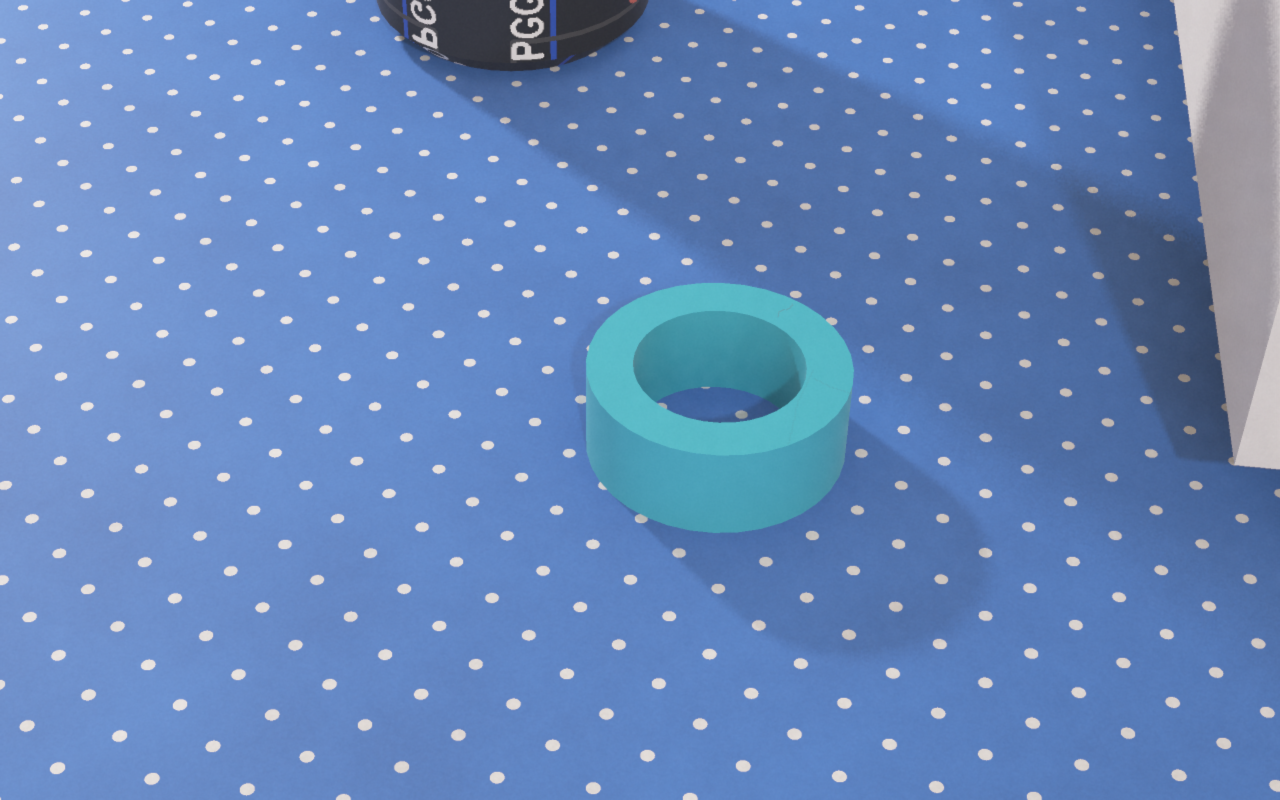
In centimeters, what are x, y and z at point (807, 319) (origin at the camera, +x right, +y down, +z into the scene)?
(3.2, -1.5, 39.9)

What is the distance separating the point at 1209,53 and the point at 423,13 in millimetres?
176

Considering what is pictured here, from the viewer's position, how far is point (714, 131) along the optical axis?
480mm

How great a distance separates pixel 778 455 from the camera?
37.3 cm

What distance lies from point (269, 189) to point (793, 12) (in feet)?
0.465

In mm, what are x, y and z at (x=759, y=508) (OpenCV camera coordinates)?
(21, 20, 380)

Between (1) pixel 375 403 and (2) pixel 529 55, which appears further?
(2) pixel 529 55

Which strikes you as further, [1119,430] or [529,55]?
[529,55]

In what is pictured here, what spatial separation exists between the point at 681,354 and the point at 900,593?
0.066m

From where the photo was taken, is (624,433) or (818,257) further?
(818,257)

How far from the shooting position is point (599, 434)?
385mm

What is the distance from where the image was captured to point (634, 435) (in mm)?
374

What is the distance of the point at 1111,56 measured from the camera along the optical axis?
19.98 inches

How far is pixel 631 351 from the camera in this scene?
0.391 metres

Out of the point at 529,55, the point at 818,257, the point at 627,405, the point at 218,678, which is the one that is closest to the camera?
the point at 218,678

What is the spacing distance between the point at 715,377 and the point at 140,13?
193 mm

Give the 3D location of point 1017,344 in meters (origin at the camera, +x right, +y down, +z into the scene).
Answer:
(0.076, -0.011, 0.425)

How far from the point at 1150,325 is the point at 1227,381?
48 millimetres

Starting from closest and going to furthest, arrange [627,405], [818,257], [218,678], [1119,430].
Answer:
[218,678], [627,405], [1119,430], [818,257]

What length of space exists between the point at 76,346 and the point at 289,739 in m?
0.113

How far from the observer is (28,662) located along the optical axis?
356mm

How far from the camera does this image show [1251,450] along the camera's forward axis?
1.205 ft

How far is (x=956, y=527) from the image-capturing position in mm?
385
